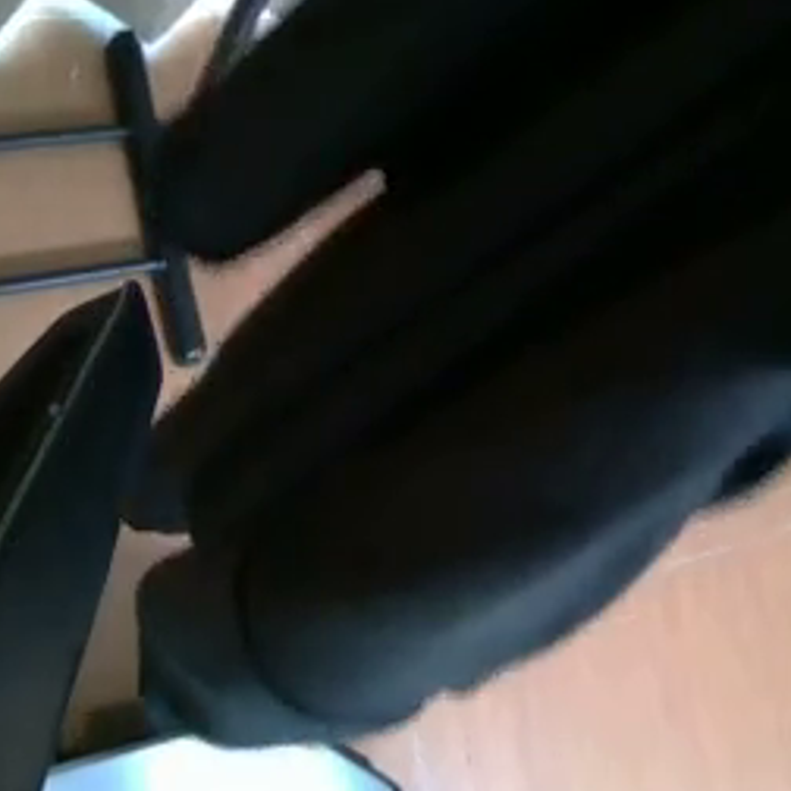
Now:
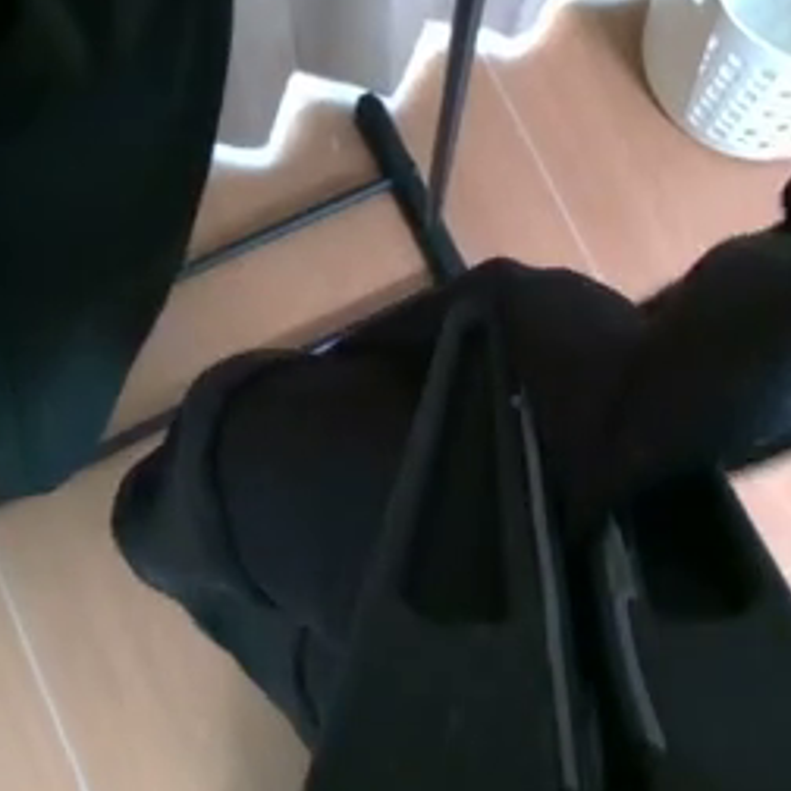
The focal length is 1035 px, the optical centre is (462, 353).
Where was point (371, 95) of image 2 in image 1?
[130, 35]
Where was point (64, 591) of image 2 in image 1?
out of view
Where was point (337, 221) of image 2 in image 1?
[51, 156]
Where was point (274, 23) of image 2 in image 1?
out of view
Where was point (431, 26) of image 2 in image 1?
out of view
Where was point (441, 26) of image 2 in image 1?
out of view
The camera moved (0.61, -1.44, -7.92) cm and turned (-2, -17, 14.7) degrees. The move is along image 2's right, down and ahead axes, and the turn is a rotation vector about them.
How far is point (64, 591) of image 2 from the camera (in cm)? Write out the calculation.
In image 1: out of view, so can't triangulate
Depth by eye ≈ 123.4 cm
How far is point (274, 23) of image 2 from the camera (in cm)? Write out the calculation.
In image 1: out of view, so can't triangulate
Depth by eye ≈ 117.2 cm
